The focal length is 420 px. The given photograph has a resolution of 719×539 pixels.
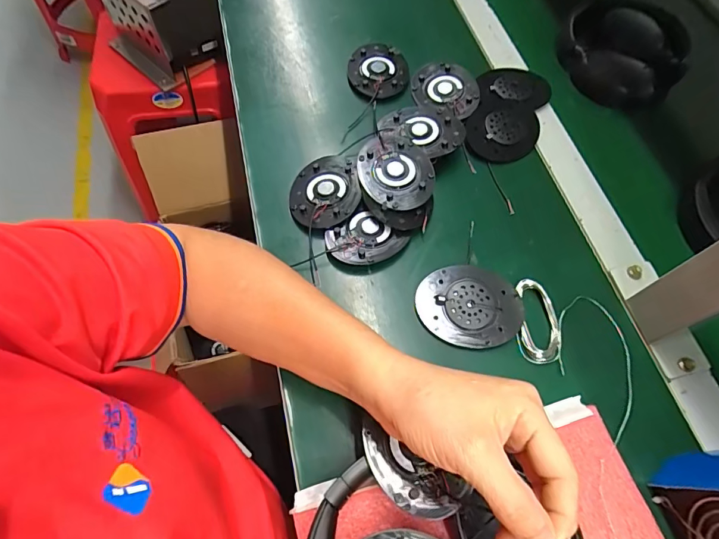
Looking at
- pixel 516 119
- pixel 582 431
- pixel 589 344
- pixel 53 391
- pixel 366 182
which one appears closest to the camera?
pixel 53 391

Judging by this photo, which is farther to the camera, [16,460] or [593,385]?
[593,385]

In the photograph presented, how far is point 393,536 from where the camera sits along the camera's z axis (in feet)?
0.848

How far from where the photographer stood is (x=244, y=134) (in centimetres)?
44.2

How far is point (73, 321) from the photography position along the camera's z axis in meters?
0.232

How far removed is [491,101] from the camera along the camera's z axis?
1.477 feet

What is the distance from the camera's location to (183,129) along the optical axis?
82.3 centimetres

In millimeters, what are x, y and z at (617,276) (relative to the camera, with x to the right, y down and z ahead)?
(229, 7, 376)

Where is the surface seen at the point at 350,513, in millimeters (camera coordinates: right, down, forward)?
(-6, 166, 287)

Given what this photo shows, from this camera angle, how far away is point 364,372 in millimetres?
245

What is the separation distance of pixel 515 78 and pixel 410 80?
0.118 meters

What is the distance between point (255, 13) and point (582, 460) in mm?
576

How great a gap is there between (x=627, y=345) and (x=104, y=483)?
1.238ft

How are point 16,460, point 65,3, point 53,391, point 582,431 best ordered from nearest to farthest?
point 16,460
point 53,391
point 582,431
point 65,3

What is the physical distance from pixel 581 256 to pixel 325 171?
0.251 m

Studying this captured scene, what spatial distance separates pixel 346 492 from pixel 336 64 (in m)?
0.434

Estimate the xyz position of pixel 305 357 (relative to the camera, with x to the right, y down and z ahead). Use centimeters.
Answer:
(-3.6, 5.8, 28.0)

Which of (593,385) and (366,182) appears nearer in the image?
(593,385)

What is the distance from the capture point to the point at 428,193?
15.27 inches

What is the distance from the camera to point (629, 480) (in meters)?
0.299

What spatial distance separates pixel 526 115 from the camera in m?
0.446

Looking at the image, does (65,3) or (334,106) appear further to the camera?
(65,3)

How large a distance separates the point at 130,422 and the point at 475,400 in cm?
19.9
